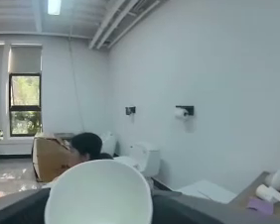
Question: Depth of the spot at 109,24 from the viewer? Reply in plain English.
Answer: The spot at 109,24 sits about 2.12 m away.

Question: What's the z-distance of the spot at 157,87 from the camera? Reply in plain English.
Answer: The spot at 157,87 sits about 1.81 m away.

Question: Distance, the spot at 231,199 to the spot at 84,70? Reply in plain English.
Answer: Roughly 2.87 m in a straight line.

